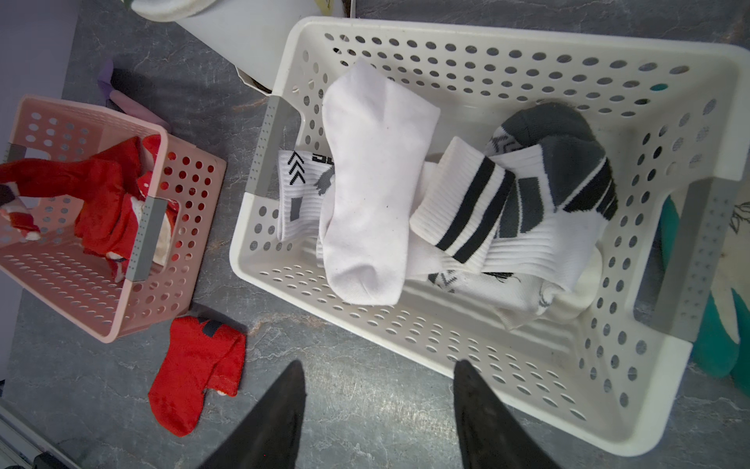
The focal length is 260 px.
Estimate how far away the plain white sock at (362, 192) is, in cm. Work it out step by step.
Physical size: about 16.1 cm
Opposite edges: (340, 297), (387, 79)
Size in the image = sqrt((387 - 340)^2 + (297 - 79)^2) = 223 px
Distance = focal length * physical size / size in the image = 260 * 16.1 / 223 = 18.8 cm
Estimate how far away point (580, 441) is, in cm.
20.9
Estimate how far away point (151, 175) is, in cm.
28.1
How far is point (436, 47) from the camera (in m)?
0.20
